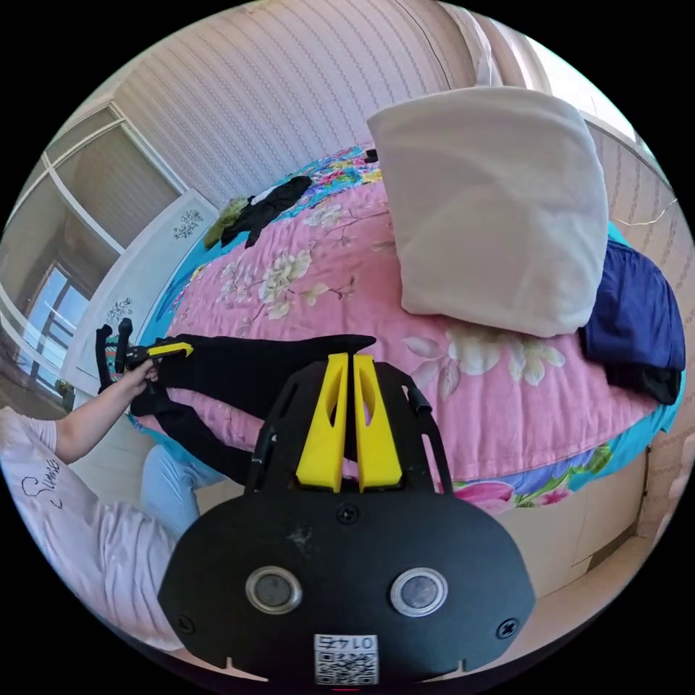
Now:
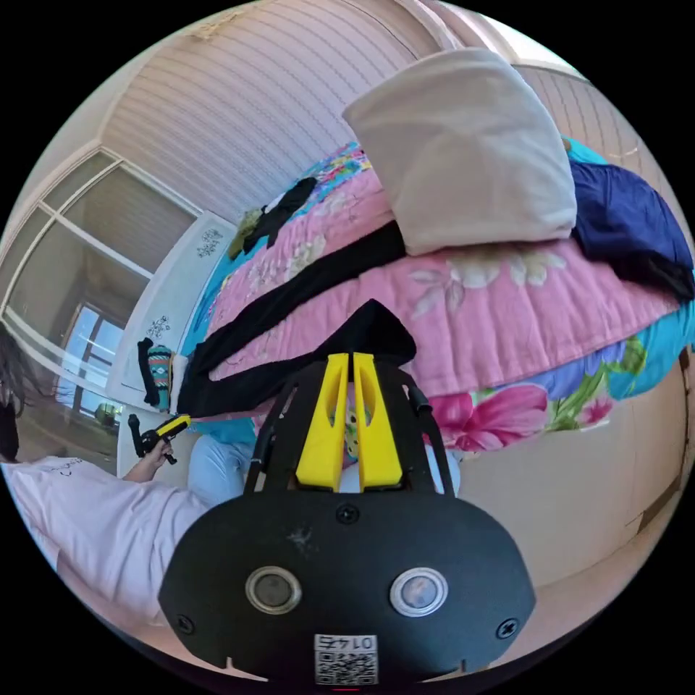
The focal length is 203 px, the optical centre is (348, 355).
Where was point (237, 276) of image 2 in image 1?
[209, 270]
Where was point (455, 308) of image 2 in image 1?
[447, 393]
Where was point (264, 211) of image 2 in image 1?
[250, 202]
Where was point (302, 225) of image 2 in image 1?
[287, 231]
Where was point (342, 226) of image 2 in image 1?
[332, 247]
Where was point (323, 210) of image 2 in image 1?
[314, 219]
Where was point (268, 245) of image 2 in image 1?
[248, 244]
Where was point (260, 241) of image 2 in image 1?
[240, 236]
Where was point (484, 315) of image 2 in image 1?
[474, 408]
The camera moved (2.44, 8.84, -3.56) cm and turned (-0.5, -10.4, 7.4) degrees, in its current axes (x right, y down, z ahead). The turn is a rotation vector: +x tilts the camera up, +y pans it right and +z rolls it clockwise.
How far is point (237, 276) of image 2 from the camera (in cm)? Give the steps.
Same point in image 1: (209, 270)
Lens distortion: too large to triangulate
Depth by eye ≈ 97.1 cm
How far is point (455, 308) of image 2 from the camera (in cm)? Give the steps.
Same point in image 1: (447, 393)
Lens distortion: too large to triangulate
Depth by eye ≈ 24.0 cm
